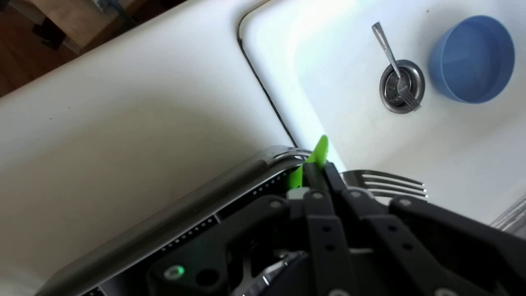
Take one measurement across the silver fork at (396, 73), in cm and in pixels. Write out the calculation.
Real size ≈ 20.4 cm
Edge pixels: (372, 25), (414, 110)
Apparent size = √((414 - 372)² + (110 - 25)²) = 95 px
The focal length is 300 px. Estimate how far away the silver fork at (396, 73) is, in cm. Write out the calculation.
Distance from the camera = focal length · real size / apparent size = 300 · 20.4 / 95 = 64.4 cm
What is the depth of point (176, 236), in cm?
21.5
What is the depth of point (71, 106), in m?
0.334
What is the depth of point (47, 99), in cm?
32.8
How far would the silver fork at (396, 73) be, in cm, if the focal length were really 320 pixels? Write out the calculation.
Distance from the camera = focal length · real size / apparent size = 320 · 20.4 / 95 = 68.7 cm
